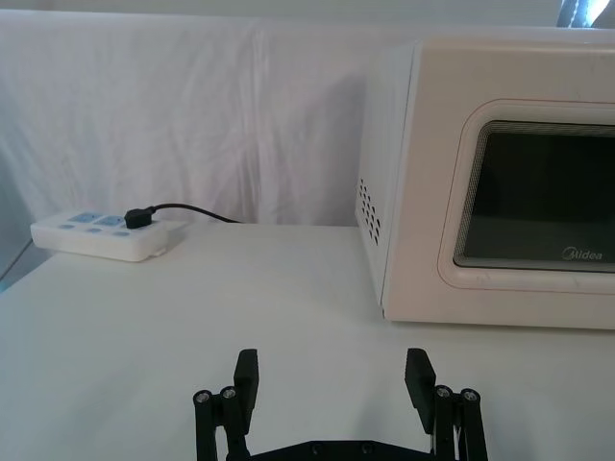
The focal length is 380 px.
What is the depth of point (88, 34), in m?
0.59
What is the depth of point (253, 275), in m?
0.46
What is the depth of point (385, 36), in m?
0.57
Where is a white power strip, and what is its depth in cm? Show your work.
Pixel: (104, 236)
Edge pixels: (31, 226), (166, 244)
Size in the image = sqrt((166 - 31)^2 + (244 - 226)^2) = 136 px
Physical size: about 17.9 cm
Depth = focal length * physical size / size in the image = 380 * 17.9 / 136 = 50.0 cm
